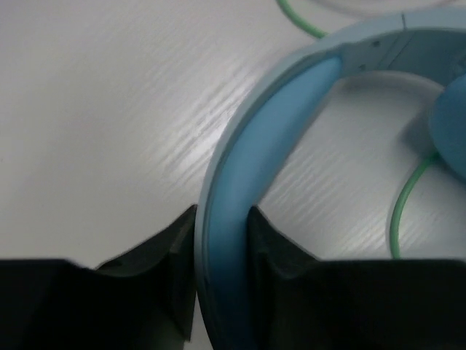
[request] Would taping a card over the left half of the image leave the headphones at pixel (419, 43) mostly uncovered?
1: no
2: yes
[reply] 2
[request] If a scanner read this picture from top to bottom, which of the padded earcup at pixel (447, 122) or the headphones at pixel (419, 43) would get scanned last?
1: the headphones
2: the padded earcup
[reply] 2
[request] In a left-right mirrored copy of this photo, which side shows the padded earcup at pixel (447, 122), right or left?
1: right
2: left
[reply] 2
